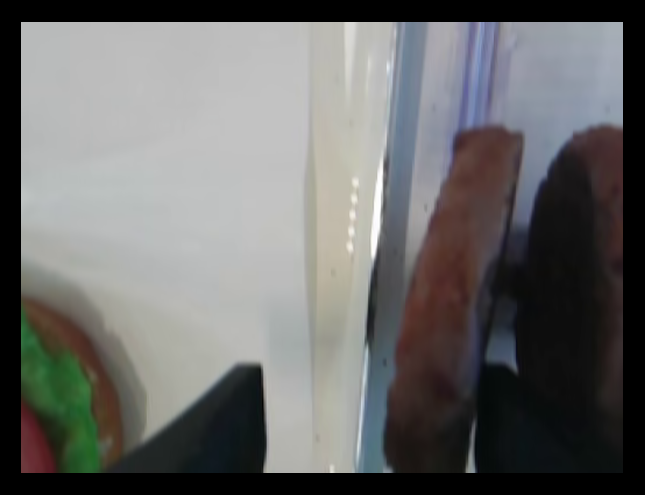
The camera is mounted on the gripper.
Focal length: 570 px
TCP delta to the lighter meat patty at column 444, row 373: Right 1.3 centimeters, then up 1.6 centimeters, then back 1.6 centimeters
